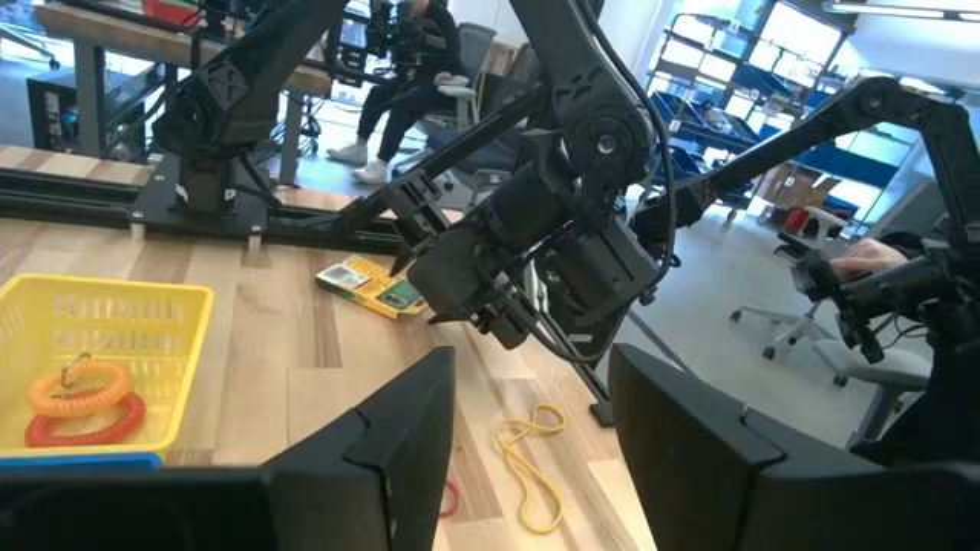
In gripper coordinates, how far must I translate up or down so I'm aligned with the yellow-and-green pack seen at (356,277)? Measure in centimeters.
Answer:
Down: 12cm
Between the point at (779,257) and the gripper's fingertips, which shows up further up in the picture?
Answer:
The point at (779,257)
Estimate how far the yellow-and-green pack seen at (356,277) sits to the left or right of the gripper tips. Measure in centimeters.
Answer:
Left: 16cm
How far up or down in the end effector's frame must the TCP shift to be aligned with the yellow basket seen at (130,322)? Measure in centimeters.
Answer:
Down: 9cm
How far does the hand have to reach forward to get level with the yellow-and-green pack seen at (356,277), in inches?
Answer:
16in
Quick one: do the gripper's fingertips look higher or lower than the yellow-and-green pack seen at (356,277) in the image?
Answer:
Lower
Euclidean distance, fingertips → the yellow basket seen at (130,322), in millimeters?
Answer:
354mm
